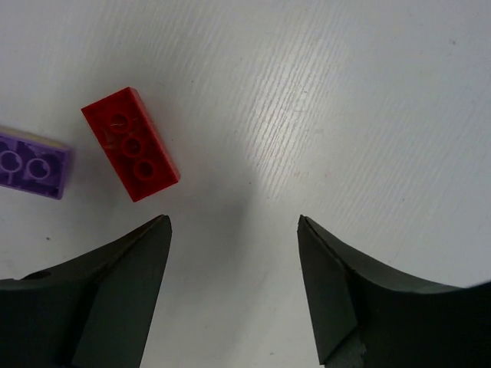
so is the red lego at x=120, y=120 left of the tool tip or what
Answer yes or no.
yes

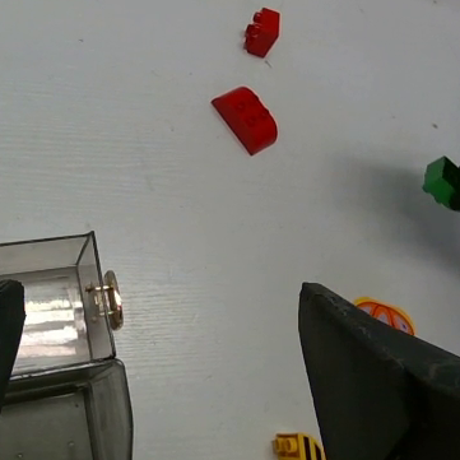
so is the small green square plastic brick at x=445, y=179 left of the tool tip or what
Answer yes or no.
no

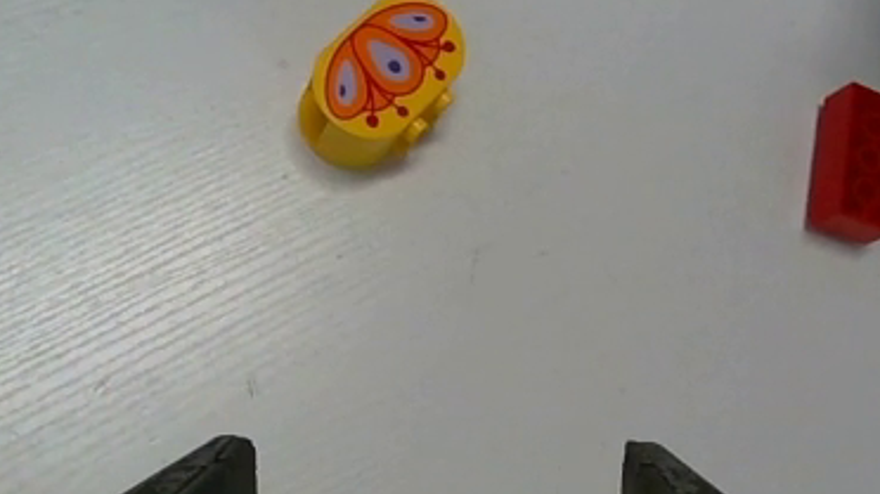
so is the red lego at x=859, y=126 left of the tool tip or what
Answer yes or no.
no

